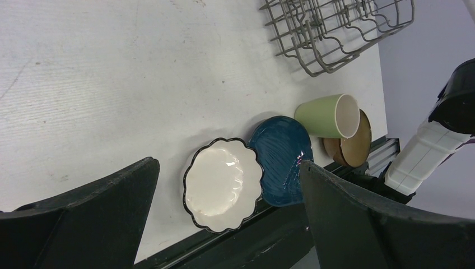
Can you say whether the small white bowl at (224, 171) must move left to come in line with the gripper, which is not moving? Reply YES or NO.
NO

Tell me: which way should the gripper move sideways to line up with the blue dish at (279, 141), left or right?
right

